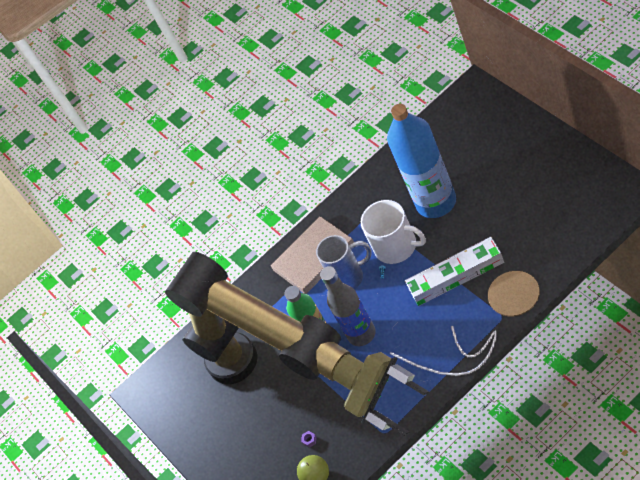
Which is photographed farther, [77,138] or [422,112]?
[77,138]

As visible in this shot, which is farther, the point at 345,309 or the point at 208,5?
the point at 208,5

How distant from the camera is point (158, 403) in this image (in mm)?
2821

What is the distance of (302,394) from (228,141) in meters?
1.456

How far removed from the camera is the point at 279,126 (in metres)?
4.008

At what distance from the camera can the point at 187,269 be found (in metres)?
2.479

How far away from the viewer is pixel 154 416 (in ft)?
9.206

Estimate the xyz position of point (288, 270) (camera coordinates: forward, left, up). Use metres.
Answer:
(2.878, 0.066, -0.064)

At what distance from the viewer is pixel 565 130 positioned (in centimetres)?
289.1

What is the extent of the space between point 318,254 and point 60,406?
4.011 feet

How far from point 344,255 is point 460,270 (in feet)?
0.763

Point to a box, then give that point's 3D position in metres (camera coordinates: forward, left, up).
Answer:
[304,256], at (2.886, 0.033, -0.035)

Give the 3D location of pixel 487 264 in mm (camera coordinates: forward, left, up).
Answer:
(2738, -334, -49)

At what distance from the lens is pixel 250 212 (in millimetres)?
3862

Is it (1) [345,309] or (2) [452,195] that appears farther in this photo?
(2) [452,195]

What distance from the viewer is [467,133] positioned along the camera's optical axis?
296.5 cm

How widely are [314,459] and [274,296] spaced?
0.429 meters

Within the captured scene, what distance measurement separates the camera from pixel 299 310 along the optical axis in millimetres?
2679
